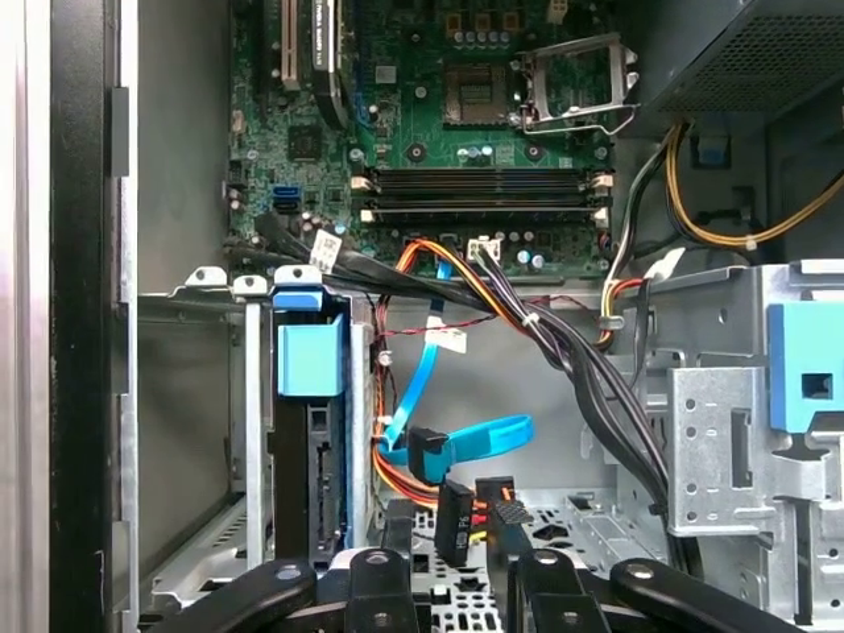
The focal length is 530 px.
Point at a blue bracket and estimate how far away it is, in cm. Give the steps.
Position in the image: (805, 329)
Edges: (805, 301), (805, 431)
Size in pixels = 431 - 301 = 130 px
Physical size ≈ 4.5 cm
Depth = focal length · physical size / size in pixels = 530 · 4.5 / 130 = 18.3 cm
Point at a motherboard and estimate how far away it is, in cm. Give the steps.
Position in the image: (383, 135)
Edges: (231, 139), (611, 139)
Size in pixels = 611 - 231 = 380 px
Physical size ≈ 24.3 cm
Depth = focal length · physical size / size in pixels = 530 · 24.3 / 380 = 33.9 cm
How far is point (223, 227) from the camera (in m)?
0.324
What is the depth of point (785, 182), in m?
0.328
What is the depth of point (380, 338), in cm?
27.8
